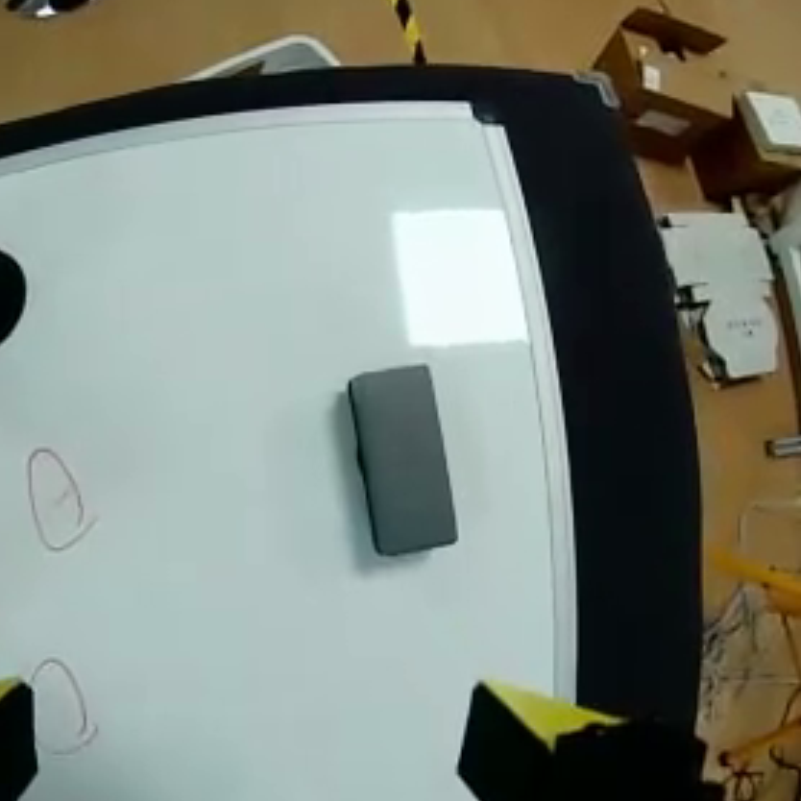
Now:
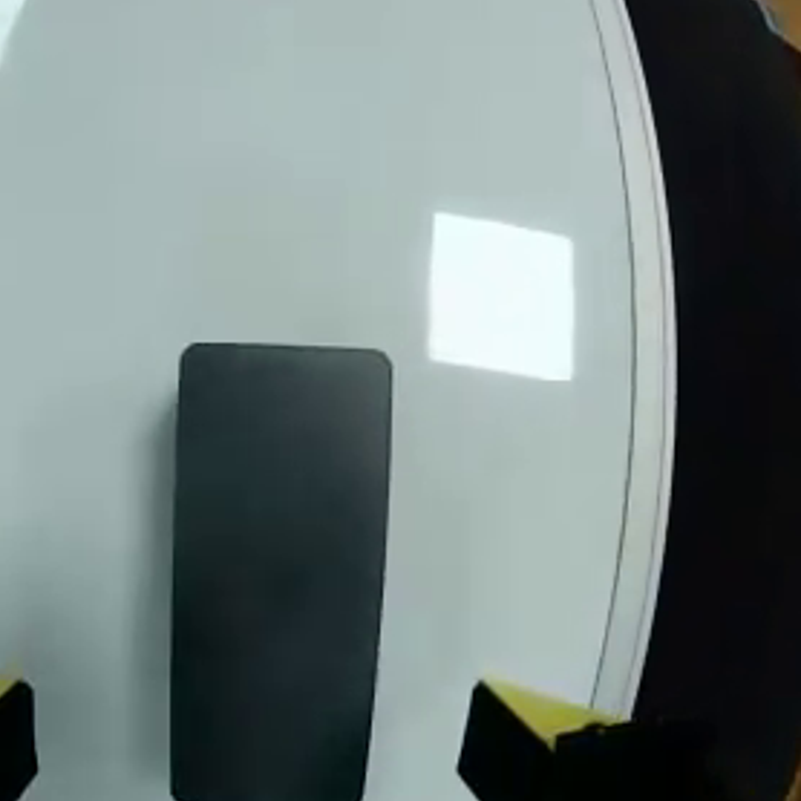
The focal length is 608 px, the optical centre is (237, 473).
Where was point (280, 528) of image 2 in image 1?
[402, 440]
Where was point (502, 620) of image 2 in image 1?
[494, 472]
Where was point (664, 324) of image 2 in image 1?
[542, 324]
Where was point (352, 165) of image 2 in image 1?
[387, 283]
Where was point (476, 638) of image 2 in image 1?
[485, 482]
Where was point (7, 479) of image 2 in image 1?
[263, 455]
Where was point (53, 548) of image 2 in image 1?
[292, 481]
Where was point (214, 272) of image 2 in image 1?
[339, 345]
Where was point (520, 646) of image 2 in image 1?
[505, 482]
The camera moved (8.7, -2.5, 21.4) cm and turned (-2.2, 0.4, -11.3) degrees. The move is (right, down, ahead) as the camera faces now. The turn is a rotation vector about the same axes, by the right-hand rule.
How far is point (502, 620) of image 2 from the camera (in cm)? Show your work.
In image 1: (494, 472)
Lens distortion: too large to triangulate
Estimated depth ≈ 16.2 cm
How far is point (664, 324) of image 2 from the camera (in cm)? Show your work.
In image 1: (542, 324)
Lens distortion: too large to triangulate
Estimated depth ≈ 15.8 cm
